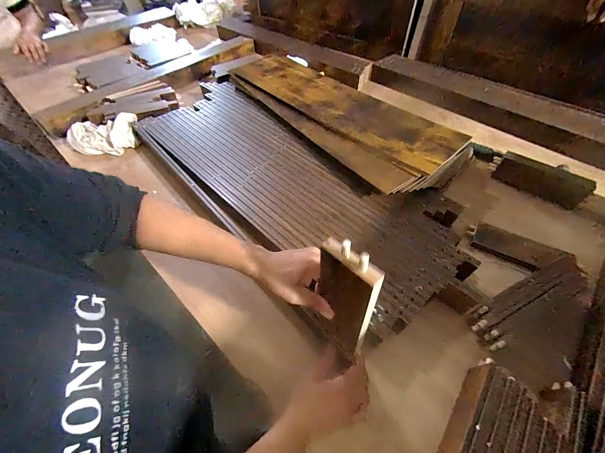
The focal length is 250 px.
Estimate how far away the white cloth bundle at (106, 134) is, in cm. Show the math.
Opposite edges: (66, 139), (135, 136)
True size ≈ 20.4 cm
Apparent size = √((135 - 66)² + (139 - 136)²) = 69 px
Distance from the camera = focal length · true size / apparent size = 250 · 20.4 / 69 = 73.9 cm
